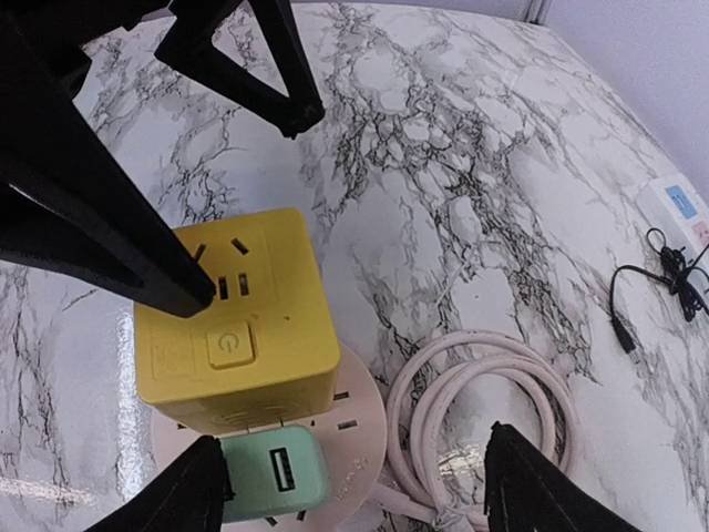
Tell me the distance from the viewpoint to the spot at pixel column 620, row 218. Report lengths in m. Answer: roughly 0.266 m
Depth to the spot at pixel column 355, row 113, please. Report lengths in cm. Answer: roughly 29.6 cm
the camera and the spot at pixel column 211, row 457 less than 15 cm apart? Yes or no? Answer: yes
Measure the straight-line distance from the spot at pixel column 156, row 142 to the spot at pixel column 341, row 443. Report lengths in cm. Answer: roughly 25.5 cm
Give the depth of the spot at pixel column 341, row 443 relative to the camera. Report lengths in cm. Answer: roughly 14.3 cm
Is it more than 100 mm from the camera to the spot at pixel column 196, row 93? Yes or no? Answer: yes
